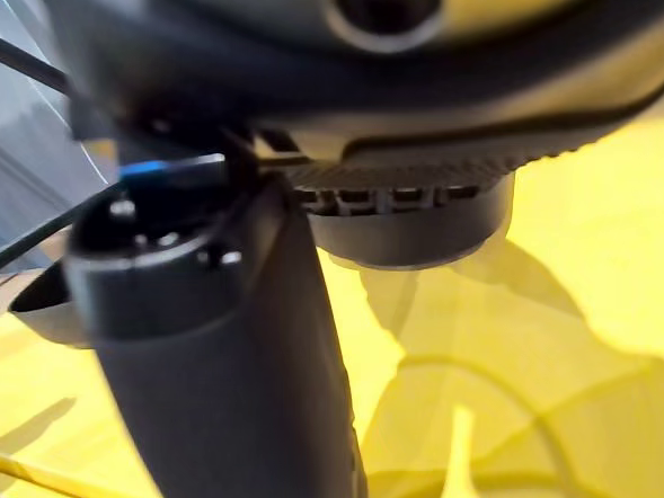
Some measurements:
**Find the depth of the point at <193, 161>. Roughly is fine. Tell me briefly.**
The depth is 6 centimeters.

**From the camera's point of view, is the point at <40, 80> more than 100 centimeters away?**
no

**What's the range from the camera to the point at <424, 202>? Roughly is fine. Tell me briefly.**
That's 9 centimeters.

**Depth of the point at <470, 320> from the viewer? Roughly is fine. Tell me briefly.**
The point at <470, 320> sits about 14 centimeters away.

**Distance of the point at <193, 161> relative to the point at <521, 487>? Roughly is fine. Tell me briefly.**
About 12 centimeters.

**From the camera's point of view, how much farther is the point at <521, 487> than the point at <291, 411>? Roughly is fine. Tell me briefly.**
The point at <521, 487> sits 4 centimeters further back.

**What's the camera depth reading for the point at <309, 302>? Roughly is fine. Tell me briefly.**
6 centimeters or so.

